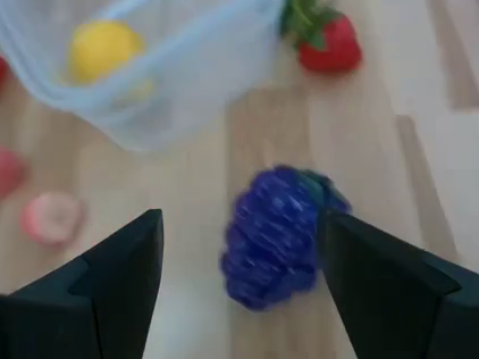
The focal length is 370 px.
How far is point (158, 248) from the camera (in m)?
0.097
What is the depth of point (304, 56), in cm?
20.4
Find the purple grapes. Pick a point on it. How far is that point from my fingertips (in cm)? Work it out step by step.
Where the fingertips would meet: pixel (237, 224), depth: about 11.0 cm
Purple grapes: pixel (274, 235), depth: about 14.1 cm
Ahead = object depth - fingertip depth = 14.1 - 11.0 = 3.1 cm
Right of the fingertips: about 1.7 cm
Down from the fingertips: about 1.0 cm
Straight-line distance = sqrt(ahead^2 + right^2 + down^2) = sqrt(3.1^2 + 1.7^2 + 1.0^2) = 3.7 cm
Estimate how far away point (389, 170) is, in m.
0.183
